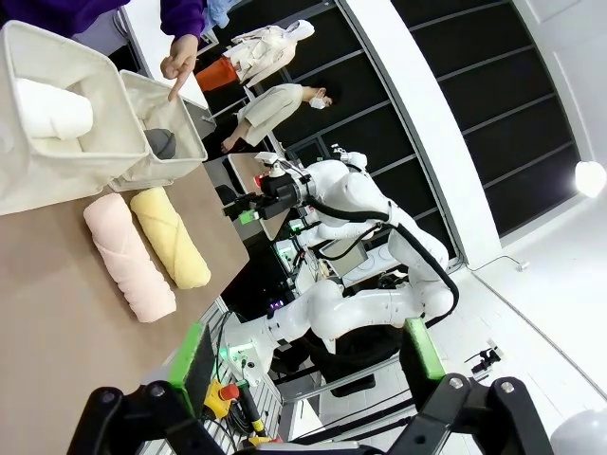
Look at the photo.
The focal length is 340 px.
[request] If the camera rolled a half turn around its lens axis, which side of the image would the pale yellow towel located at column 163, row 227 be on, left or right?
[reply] Right
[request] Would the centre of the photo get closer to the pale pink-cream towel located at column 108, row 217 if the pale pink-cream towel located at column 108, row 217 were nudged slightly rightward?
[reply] Yes
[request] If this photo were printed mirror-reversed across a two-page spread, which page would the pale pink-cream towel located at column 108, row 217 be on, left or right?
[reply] Right
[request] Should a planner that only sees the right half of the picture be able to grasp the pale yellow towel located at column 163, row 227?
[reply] No
